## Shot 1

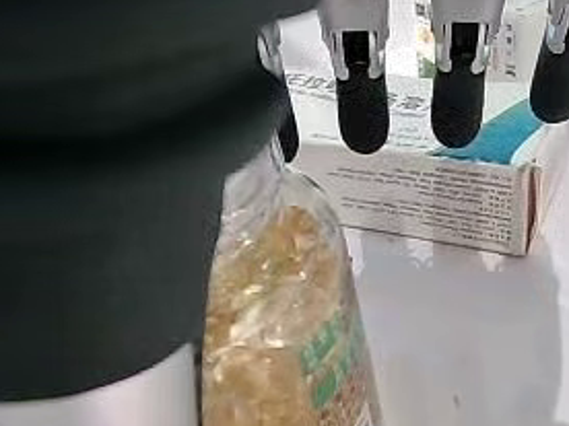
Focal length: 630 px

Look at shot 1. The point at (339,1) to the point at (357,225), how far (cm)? The straight-line distance between the point at (339,1) and the point at (357,225) is 9.9 centimetres.
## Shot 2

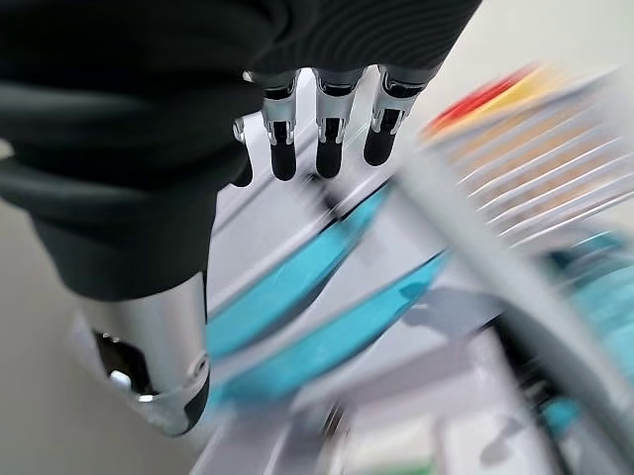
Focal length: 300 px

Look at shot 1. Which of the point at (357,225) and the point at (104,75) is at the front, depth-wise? Between the point at (357,225) and the point at (104,75), the one more in the foreground is the point at (104,75).
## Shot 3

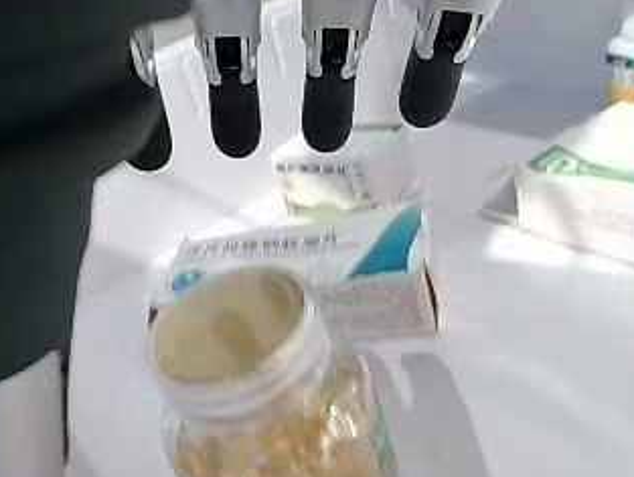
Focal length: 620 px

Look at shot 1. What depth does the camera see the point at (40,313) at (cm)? Looking through the camera, the point at (40,313) is about 5.9 centimetres away.
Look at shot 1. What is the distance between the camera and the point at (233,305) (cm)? From the lens, the point at (233,305) is about 10.1 centimetres away.
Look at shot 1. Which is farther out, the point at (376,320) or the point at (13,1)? Of the point at (376,320) and the point at (13,1), the more distant from the viewpoint is the point at (376,320).
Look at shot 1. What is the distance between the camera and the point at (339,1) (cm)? The depth of the point at (339,1) is 13.1 centimetres.
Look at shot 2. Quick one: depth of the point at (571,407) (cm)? The range from the camera to the point at (571,407) is 28.0 centimetres.
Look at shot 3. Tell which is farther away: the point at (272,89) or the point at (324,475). Between the point at (272,89) and the point at (324,475), the one lying at greater depth is the point at (272,89).
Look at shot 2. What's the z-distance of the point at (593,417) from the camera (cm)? The camera sees the point at (593,417) at a depth of 27.8 centimetres.
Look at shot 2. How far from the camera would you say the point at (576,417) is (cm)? The point at (576,417) sits 28.2 centimetres from the camera.
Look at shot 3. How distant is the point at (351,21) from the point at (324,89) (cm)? The straight-line distance between the point at (324,89) and the point at (351,21) is 2.3 centimetres.
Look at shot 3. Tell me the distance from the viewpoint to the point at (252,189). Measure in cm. The camera sees the point at (252,189) at a depth of 36.7 centimetres.
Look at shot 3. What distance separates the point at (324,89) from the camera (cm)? The distance from the camera to the point at (324,89) is 15.7 centimetres.
